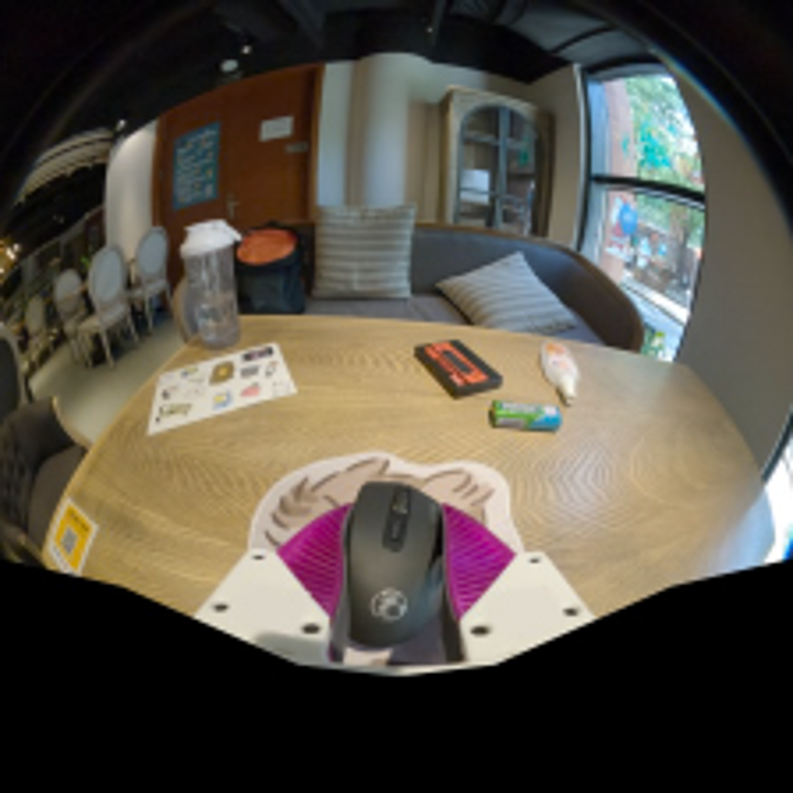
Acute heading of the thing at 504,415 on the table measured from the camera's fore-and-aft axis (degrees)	82
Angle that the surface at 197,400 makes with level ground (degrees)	0
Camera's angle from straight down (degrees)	53
